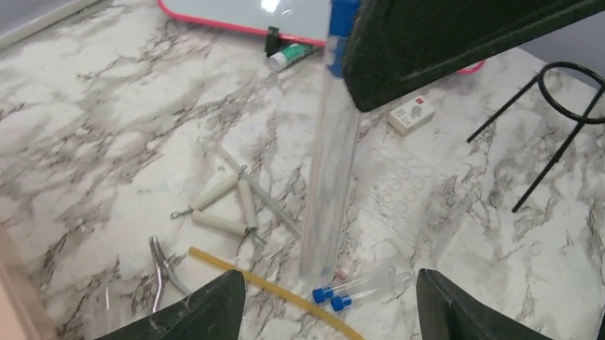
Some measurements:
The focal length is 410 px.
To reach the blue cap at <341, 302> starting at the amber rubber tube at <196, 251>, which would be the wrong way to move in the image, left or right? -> left
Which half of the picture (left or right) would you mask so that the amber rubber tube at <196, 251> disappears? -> left
